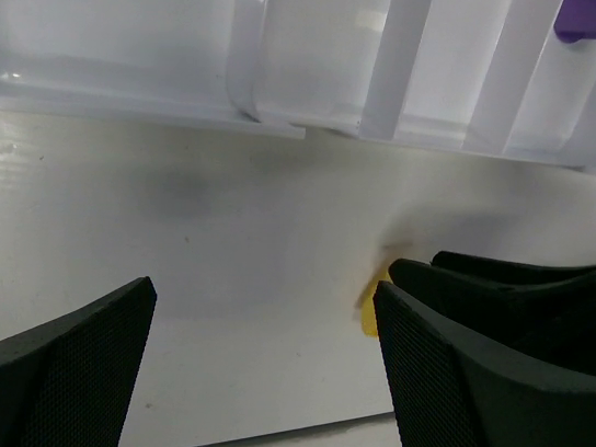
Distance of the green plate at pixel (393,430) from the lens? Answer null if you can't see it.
null
Find the tray and give the pixel. Answer null if you can't see it.
(149,35)
